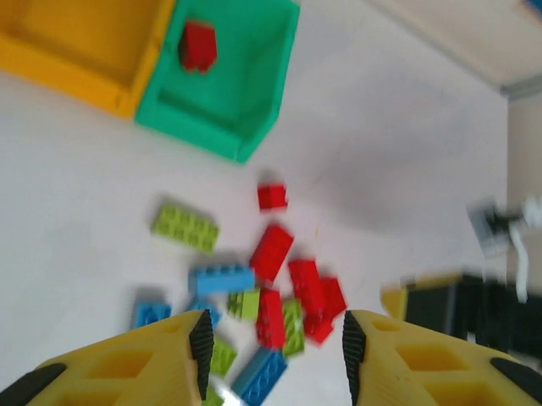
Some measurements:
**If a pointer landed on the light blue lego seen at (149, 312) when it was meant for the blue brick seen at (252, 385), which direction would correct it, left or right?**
right

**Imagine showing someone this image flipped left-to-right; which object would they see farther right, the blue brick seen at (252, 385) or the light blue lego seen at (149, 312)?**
the light blue lego

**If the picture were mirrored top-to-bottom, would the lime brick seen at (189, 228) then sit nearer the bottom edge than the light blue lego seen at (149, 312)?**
yes

